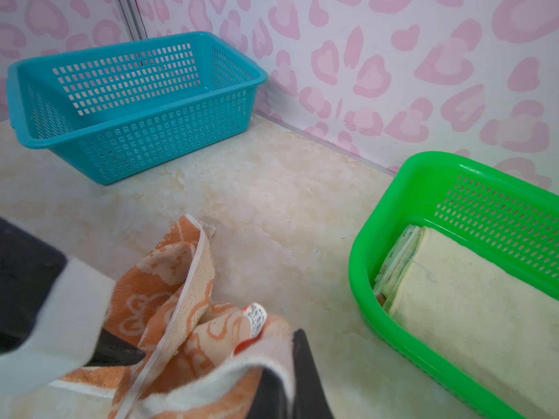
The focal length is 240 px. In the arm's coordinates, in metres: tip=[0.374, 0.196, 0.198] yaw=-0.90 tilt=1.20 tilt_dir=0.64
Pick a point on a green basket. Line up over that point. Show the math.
Green basket: pixel (426, 160)
Going straight down, the gripper lands at: (272, 397)
Error right in the image ≈ 0.197 m
Error up in the image ≈ 0.228 m
Image right, in the arm's axes = (cos(yaw), sin(yaw)) = (cos(-0.90), sin(-0.90)) = (0.622, -0.783)
Image up, in the arm's axes = (-sin(yaw), cos(yaw)) = (0.783, 0.622)
Move = error right × image right + error up × image up = 0.197 × (0.622, -0.783) + 0.228 × (0.783, 0.622) = (0.301, -0.012) m
Target = tip + move = (0.374, 0.196) + (0.301, -0.012) = (0.675, 0.184) m
Distance to move = √(0.301² + (-0.012)²) = 0.301 m
Lined up to begin with (within 0.02 m)? 0.301 ≥ 0.02, so no
